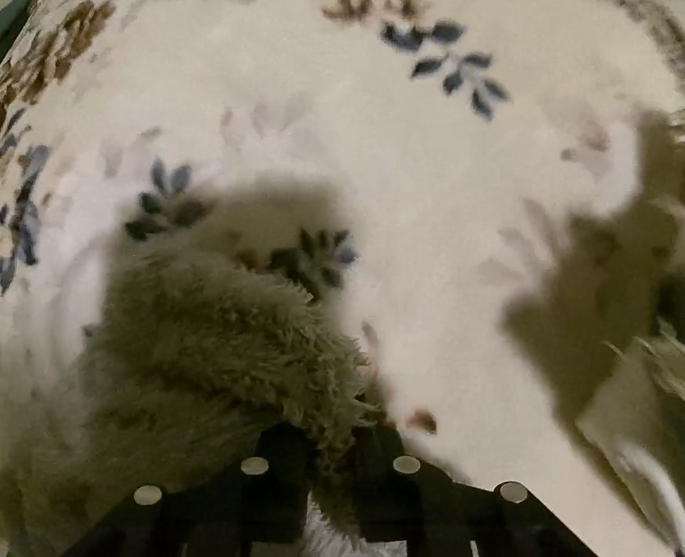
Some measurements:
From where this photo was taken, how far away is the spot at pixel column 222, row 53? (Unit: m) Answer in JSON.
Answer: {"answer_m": 0.185}
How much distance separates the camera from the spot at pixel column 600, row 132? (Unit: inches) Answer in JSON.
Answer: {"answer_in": 6.5}
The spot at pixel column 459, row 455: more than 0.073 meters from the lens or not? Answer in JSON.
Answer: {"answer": true}
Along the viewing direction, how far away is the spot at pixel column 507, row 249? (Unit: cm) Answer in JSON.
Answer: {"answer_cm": 16.3}
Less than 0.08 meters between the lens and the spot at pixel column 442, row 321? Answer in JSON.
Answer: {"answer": false}
